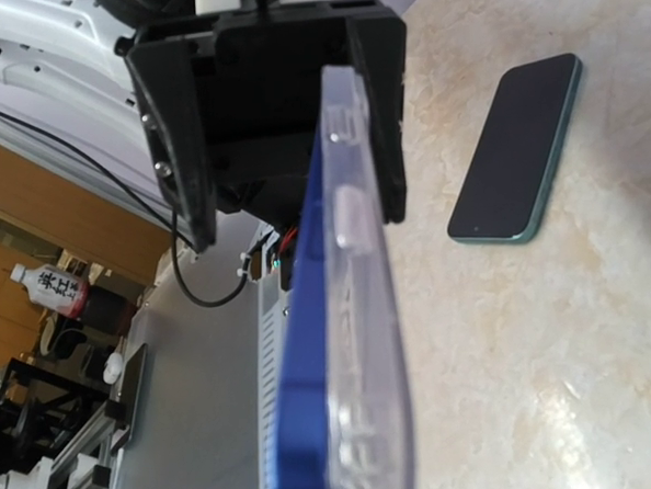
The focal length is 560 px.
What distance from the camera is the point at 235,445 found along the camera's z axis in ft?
1.641

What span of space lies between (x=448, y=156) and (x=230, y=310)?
0.329m

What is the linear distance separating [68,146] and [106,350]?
2.931 meters

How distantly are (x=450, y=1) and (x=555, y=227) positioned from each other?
13.33 inches

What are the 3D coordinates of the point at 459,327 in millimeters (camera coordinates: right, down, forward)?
(85, 52, 347)

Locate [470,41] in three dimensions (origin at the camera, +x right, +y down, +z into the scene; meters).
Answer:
(0.133, -0.186, 0.485)

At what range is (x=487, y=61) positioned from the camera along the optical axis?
17.70 inches

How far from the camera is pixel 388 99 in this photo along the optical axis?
175 millimetres

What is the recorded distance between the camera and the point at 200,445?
1.826 feet

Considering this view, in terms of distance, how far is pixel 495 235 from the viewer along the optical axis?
343 millimetres

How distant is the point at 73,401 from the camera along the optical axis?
333.2 centimetres

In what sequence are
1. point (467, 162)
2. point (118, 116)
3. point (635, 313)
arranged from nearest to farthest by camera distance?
point (635, 313), point (467, 162), point (118, 116)

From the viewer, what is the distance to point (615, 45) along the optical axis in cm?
33.5

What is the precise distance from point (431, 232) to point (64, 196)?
1412 mm

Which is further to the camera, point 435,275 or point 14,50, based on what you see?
point 14,50

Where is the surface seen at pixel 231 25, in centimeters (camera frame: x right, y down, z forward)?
(-3.4, -7.8, 19.1)

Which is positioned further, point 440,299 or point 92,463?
point 92,463

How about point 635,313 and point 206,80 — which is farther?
point 635,313

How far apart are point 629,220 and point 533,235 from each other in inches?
2.53

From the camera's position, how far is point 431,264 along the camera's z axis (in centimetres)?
39.7

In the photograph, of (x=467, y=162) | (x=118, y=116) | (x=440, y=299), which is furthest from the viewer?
(x=118, y=116)

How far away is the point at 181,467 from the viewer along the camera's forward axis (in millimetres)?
569

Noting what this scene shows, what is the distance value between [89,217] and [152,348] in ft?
3.002
